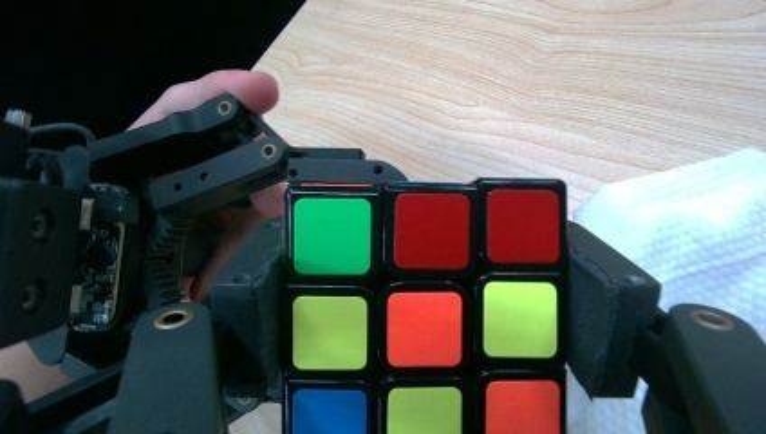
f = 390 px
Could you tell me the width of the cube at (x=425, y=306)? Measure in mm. Around 16 millimetres, I'd say.
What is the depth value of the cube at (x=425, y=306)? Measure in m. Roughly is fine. 0.08 metres from the camera.
